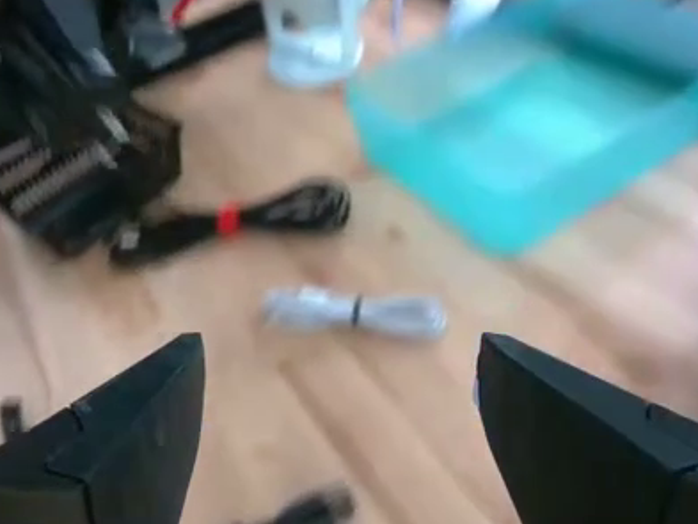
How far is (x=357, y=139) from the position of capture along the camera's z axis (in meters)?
0.518

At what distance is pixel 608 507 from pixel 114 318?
15.23 inches

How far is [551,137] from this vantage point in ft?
1.598

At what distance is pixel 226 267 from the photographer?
0.427 metres

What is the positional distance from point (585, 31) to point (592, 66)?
1.27 inches

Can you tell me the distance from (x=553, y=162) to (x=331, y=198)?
17.8 centimetres

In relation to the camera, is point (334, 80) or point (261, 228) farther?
point (334, 80)

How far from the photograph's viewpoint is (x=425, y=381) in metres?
0.345

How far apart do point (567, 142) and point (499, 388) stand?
0.425 metres

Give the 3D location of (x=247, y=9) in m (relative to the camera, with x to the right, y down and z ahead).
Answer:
(-0.123, -0.304, 0.693)

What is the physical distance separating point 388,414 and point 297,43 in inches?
16.81

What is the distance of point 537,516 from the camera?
3.48 inches

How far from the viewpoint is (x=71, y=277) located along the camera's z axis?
43.7 centimetres

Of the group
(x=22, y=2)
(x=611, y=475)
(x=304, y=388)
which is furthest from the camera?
(x=304, y=388)

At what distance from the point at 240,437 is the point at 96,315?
0.512 ft

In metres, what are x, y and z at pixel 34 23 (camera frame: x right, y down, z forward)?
(-0.117, -0.089, 0.205)

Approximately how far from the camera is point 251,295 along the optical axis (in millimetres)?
405

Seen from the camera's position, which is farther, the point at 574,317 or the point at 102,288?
the point at 102,288

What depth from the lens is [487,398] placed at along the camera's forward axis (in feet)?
0.341

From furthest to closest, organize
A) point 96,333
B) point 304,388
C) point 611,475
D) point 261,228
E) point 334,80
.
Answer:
1. point 334,80
2. point 261,228
3. point 96,333
4. point 304,388
5. point 611,475

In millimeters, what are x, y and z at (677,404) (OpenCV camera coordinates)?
(173, 75, 321)

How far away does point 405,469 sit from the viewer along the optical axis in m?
0.309

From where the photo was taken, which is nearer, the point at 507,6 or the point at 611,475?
the point at 611,475
